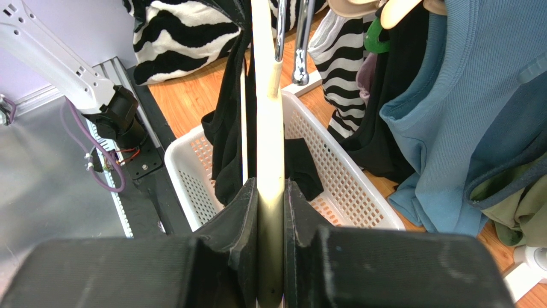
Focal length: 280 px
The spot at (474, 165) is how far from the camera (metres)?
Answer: About 0.38 m.
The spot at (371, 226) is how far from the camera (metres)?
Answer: About 0.44 m.
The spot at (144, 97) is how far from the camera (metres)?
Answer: About 0.70 m.
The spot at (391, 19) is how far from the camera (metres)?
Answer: About 0.20 m.
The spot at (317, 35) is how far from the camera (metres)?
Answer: About 0.33 m.
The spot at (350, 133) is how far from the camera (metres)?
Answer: About 0.56 m.
